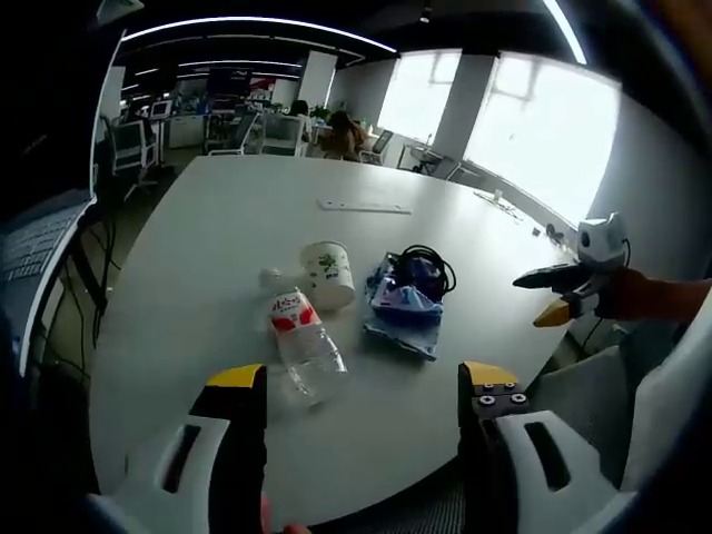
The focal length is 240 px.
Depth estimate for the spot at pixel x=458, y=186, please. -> Around 146.7 centimeters.
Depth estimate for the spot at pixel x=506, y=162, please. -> Around 223.1 centimeters.
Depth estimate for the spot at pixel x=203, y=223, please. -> Around 39.8 centimeters.
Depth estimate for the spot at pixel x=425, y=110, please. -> Around 312.5 centimeters.
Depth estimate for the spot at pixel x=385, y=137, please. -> Around 302.5 centimeters.
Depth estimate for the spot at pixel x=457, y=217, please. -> Around 83.0 centimeters.
